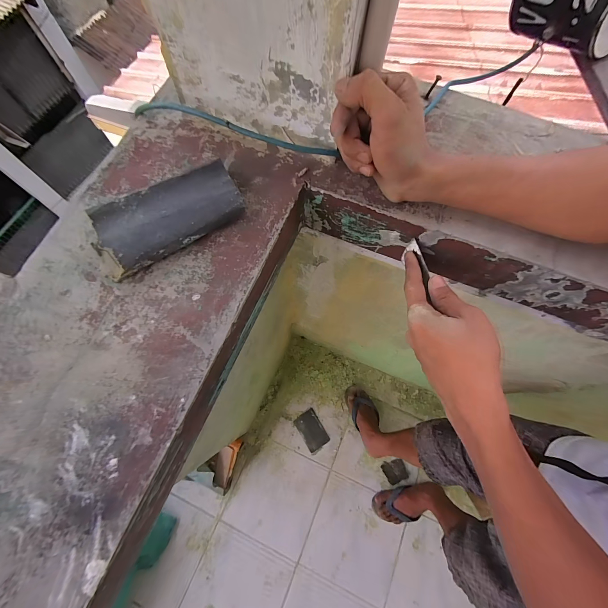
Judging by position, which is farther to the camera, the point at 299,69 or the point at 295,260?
the point at 295,260

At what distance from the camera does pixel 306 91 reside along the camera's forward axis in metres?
0.255

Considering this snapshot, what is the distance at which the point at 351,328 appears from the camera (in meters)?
0.812

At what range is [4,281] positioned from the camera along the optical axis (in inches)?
10.06

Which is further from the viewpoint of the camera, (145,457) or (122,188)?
(122,188)

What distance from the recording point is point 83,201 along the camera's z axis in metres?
0.285

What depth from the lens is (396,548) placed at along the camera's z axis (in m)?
0.920

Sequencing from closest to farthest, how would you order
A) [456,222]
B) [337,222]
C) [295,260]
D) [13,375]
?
[13,375], [456,222], [337,222], [295,260]

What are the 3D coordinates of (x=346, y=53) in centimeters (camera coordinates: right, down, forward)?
(3.3, -19.9, 21.7)

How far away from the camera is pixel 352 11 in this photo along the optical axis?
19.3cm

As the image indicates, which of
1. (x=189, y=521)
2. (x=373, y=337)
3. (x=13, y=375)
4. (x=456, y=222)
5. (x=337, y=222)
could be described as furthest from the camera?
(x=189, y=521)

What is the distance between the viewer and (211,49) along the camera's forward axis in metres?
0.250

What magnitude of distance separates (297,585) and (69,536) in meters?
1.029

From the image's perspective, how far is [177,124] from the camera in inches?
12.81

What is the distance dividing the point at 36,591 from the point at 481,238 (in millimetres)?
461

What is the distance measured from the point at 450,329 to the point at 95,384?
0.312 meters

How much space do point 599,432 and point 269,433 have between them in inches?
38.43

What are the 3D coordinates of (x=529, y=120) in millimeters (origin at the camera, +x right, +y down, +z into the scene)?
(281, -229, 340)

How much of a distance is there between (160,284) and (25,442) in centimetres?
15.8

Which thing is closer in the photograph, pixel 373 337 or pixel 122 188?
pixel 122 188

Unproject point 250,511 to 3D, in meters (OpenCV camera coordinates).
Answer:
(-0.189, 0.730, 0.958)

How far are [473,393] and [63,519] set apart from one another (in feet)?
1.068

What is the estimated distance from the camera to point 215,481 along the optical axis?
2.920 ft
